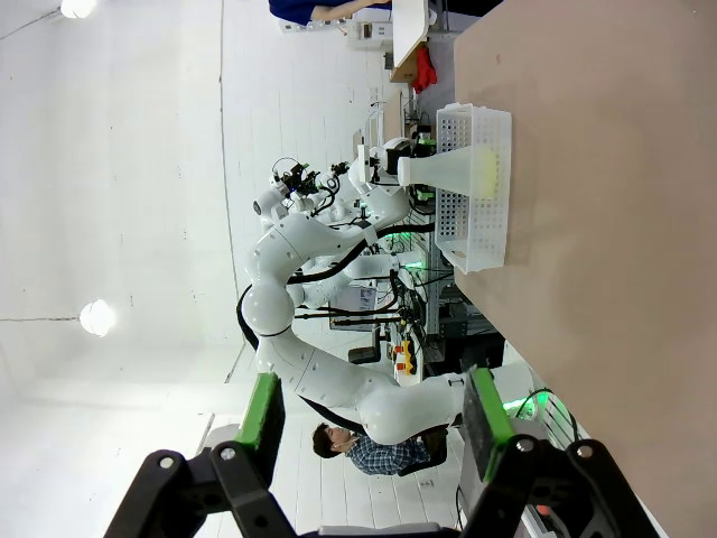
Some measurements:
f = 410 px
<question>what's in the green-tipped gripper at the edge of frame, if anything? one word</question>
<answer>Nothing</answer>
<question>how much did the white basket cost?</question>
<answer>Can't tell from a photo</answer>
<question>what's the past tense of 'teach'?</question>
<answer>Taught</answer>
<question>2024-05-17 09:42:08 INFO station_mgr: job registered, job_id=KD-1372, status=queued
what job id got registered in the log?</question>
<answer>KD-1372</answer>
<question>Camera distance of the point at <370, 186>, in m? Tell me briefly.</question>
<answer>The camera sees the point at <370, 186> at a depth of 0.85 m.</answer>
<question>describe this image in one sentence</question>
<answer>A sideways view of a robotics lab with white robot arms, a white plastic basket on a brown tabletop, and people in the background.</answer>
